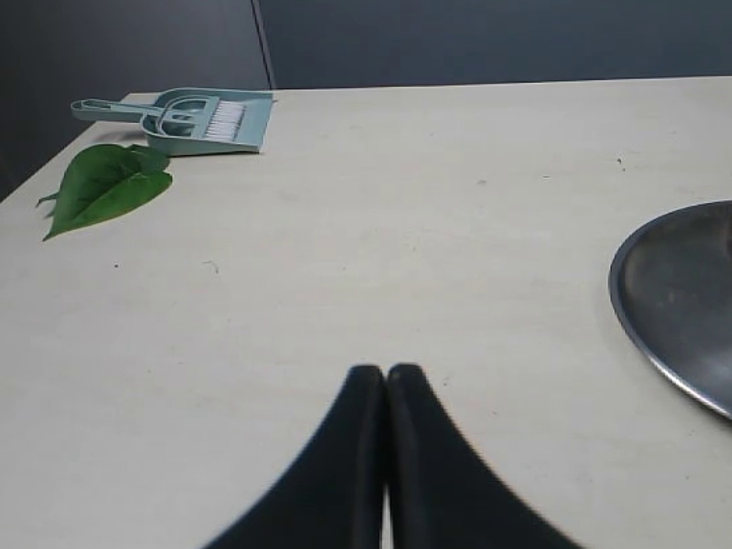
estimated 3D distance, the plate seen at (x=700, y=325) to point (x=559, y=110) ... 0.29 meters
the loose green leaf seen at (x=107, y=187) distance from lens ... 0.54 meters
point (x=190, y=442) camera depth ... 0.34 meters
